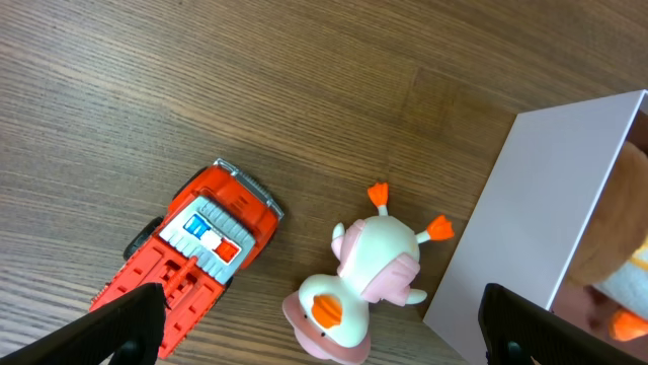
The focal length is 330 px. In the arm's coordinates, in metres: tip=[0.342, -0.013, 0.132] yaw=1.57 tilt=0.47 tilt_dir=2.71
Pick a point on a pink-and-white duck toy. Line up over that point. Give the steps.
Pink-and-white duck toy: at (377, 252)
Spot straight below the gripper: (281, 224)
Error right in the image ~ 0.057 m
Error up in the image ~ -0.013 m
Image right, in the arm's axes = (cos(yaw), sin(yaw)) = (cos(1.57), sin(1.57)) = (0.001, 1.000)
Image up, in the arm's axes = (-sin(yaw), cos(yaw)) = (-1.000, 0.001)
Move = error right * image right + error up * image up = 0.057 * (0.001, 1.000) + (-0.013) * (-1.000, 0.001) = (0.013, 0.057) m
Goal = tip + move = (0.342, -0.013) + (0.013, 0.057) = (0.355, 0.044) m
Length of the move = sqrt(0.013**2 + 0.057**2) = 0.058 m
Lined up before the move (within 0.02 m)? 0.058 >= 0.02, so no
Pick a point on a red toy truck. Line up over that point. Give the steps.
Red toy truck: at (196, 243)
Spot straight below the gripper: (281, 224)
Error right in the image ~ -0.046 m
Error up in the image ~ 0.002 m
Image right, in the arm's axes = (cos(yaw), sin(yaw)) = (cos(1.57), sin(1.57)) = (0.001, 1.000)
Image up, in the arm's axes = (-sin(yaw), cos(yaw)) = (-1.000, 0.001)
Move = error right * image right + error up * image up = -0.046 * (0.001, 1.000) + 0.002 * (-1.000, 0.001) = (-0.002, -0.046) m
Goal = tip + move = (0.342, -0.013) + (-0.002, -0.046) = (0.340, -0.059) m
Length of the move = sqrt((-0.002)**2 + (-0.046)**2) = 0.046 m
Lined up before the move (within 0.02 m)? 0.046 >= 0.02, so no
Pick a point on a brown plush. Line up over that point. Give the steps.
Brown plush: at (618, 227)
Spot straight below the gripper: (281, 224)
Error right in the image ~ 0.209 m
Error up in the image ~ 0.004 m
Image right, in the arm's axes = (cos(yaw), sin(yaw)) = (cos(1.57), sin(1.57)) = (0.001, 1.000)
Image up, in the arm's axes = (-sin(yaw), cos(yaw)) = (-1.000, 0.001)
Move = error right * image right + error up * image up = 0.209 * (0.001, 1.000) + 0.004 * (-1.000, 0.001) = (-0.004, 0.209) m
Goal = tip + move = (0.342, -0.013) + (-0.004, 0.209) = (0.338, 0.196) m
Length of the move = sqrt((-0.004)**2 + 0.209**2) = 0.209 m
Lined up before the move (within 0.02 m)? 0.209 >= 0.02, so no
